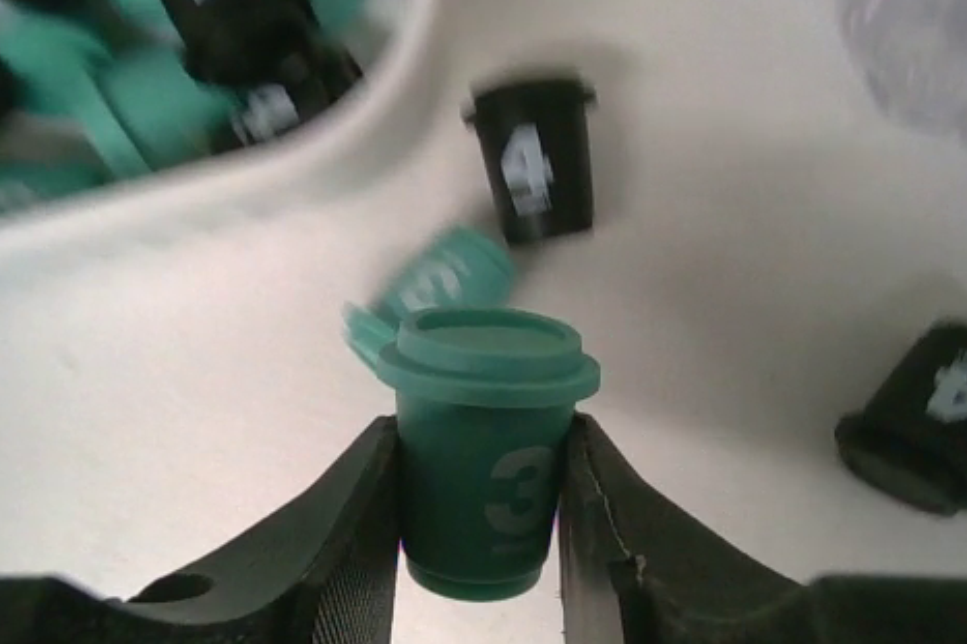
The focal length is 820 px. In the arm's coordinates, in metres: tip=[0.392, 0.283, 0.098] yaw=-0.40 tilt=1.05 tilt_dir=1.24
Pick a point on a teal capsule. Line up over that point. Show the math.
Teal capsule: pixel (481, 462)
Spot straight below the gripper: (498, 456)
Gap right in the image: about 0.009 m (measured parallel to the ground, though from here the point appears left of the landing spot)
Gap up in the image: about -0.005 m
Image right, in the arm's axes = (cos(yaw), sin(yaw)) = (cos(-0.40), sin(-0.40)) = (0.921, -0.389)
Image up, in the arm's axes = (-sin(yaw), cos(yaw)) = (0.389, 0.921)
Move = gap right * image right + gap up * image up = 0.009 * (0.921, -0.389) + (-0.005) * (0.389, 0.921) = (0.006, -0.008) m
Target = tip + move = (0.392, 0.283) + (0.006, -0.008) = (0.398, 0.275) m
Length of the move = sqrt(0.006^2 + (-0.008)^2) = 0.010 m
Lined up to begin with (within 0.02 m)? 0.010 < 0.02, so yes
